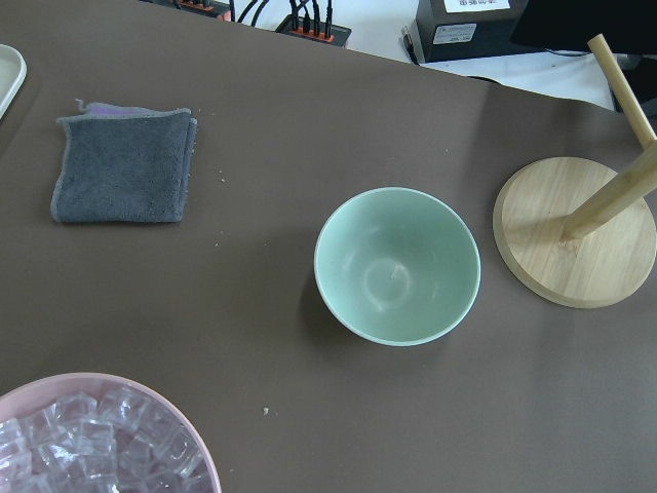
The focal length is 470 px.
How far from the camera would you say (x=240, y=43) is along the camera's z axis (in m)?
0.531

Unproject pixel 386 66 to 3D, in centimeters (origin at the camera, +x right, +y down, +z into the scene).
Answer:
(6.2, -19.6, 52.0)

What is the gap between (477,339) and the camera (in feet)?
1.379

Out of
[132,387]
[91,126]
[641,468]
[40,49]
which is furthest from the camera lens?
[40,49]

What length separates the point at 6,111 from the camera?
1.647 ft

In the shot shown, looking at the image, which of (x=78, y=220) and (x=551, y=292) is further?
(x=78, y=220)

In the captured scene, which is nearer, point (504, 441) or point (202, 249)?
point (504, 441)

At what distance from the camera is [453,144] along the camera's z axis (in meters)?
0.487

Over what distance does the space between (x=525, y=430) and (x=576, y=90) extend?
455mm

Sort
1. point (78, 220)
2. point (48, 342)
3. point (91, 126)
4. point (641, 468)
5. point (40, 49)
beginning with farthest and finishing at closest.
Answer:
point (40, 49)
point (91, 126)
point (78, 220)
point (48, 342)
point (641, 468)

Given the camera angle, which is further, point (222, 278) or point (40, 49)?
point (40, 49)

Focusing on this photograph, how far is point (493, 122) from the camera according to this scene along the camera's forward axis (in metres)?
0.496

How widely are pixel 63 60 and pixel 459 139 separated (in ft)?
1.447

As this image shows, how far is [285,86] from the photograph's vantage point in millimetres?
511

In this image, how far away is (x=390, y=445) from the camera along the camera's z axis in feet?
1.285

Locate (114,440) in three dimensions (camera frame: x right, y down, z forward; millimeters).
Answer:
(-152, 138, 335)

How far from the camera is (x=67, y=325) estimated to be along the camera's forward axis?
1.398 feet

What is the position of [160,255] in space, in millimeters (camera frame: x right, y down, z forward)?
(-160, 10, 448)

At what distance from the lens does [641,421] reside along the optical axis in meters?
0.397

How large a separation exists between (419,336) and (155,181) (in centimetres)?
28.8

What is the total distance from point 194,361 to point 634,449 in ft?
1.235

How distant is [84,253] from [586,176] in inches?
19.20

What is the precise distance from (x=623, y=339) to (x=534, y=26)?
0.313 m
